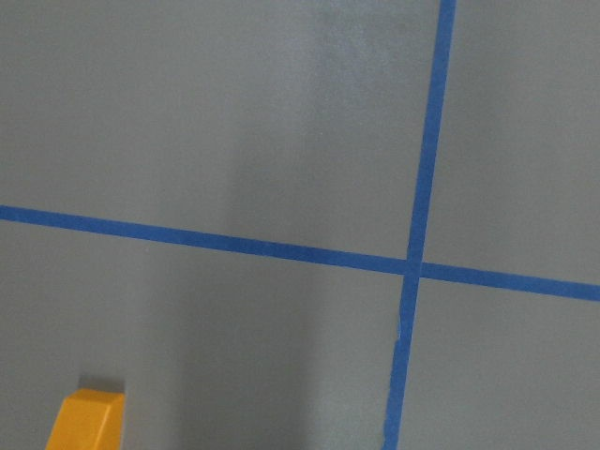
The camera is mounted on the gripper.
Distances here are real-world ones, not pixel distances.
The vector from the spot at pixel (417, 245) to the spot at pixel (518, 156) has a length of 8.5cm.
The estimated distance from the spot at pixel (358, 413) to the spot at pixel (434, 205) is 14.2cm.
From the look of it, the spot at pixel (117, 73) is 29.6cm from the camera.
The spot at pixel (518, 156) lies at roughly 27.5cm from the camera.
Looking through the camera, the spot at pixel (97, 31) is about 29.8cm away.
